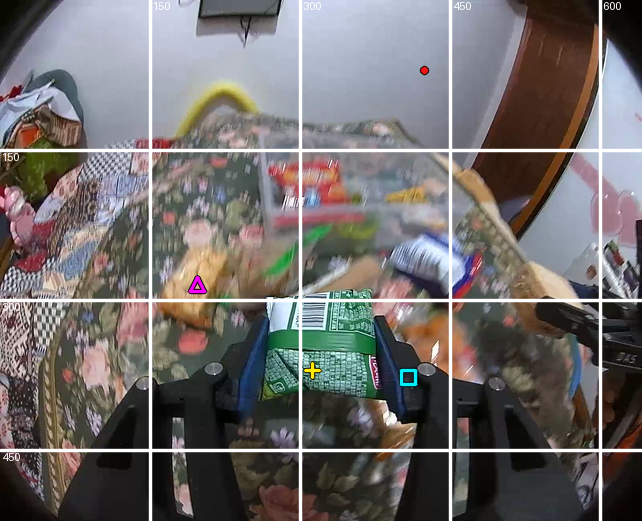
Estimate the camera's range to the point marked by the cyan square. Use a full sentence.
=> The camera sees the point marked by the cyan square at a depth of 7.1 cm.
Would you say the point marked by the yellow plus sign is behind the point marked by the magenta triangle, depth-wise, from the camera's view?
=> no
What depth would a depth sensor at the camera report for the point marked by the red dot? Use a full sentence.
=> The estimated depth of the point marked by the red dot from the camera is 118.4 cm.
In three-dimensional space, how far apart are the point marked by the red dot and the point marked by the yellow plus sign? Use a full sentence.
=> The real-world distance between the point marked by the red dot and the point marked by the yellow plus sign is approximately 184.4 cm.
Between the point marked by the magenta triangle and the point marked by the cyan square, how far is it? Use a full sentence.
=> The estimated distance from the point marked by the magenta triangle to the point marked by the cyan square is 18.7 cm.
